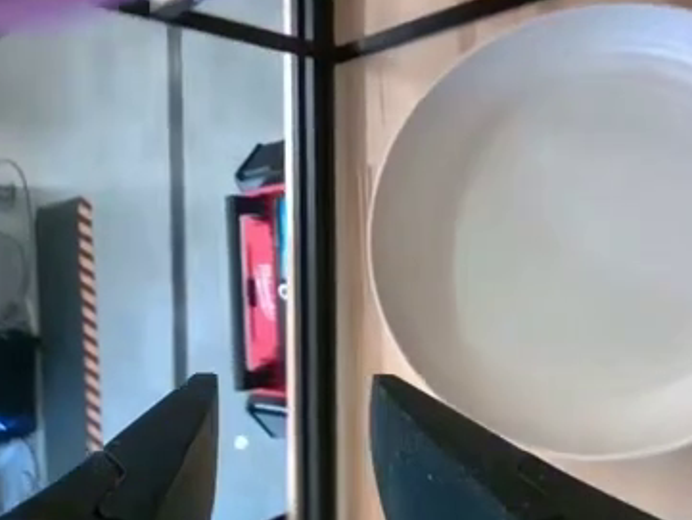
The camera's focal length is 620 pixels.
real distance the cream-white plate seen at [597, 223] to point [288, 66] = 21.5 cm.
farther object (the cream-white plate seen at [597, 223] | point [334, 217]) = Point [334, 217].
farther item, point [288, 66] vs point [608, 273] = Point [288, 66].
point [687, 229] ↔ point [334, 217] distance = 19.5 cm.
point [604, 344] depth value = 30.9 cm.
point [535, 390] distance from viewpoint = 32.8 cm.
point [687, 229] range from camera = 28.9 cm.
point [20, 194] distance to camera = 268.5 cm.
